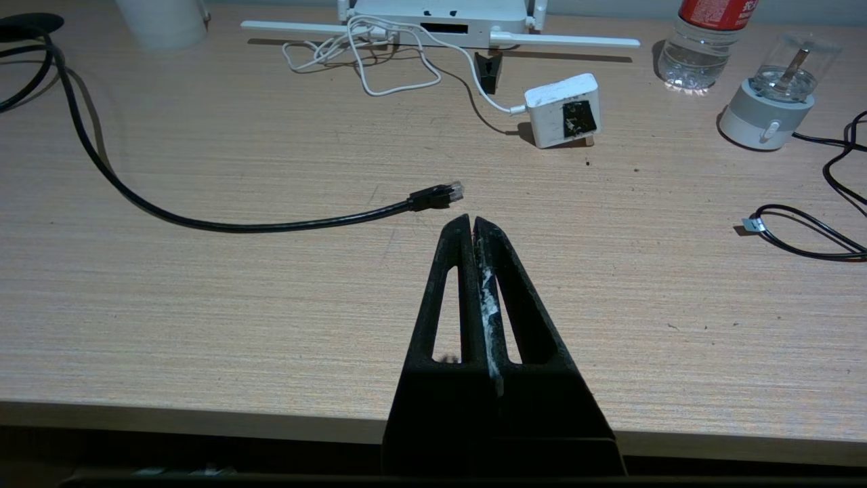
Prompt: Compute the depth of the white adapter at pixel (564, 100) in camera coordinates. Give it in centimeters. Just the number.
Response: 35.4

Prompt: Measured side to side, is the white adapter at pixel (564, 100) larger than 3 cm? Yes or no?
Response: yes

